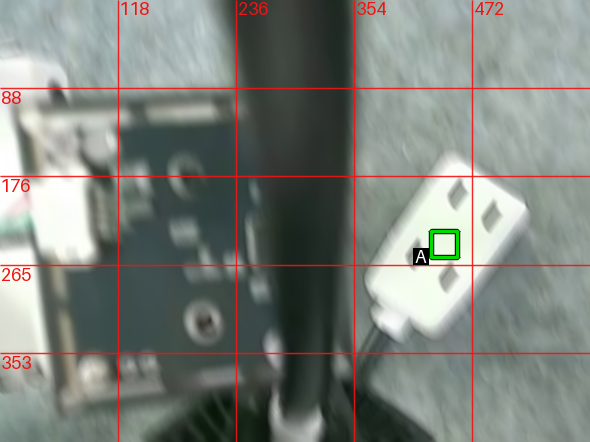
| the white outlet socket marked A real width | 30 mm |
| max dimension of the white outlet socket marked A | 56 mm |
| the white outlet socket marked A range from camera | 193 mm |
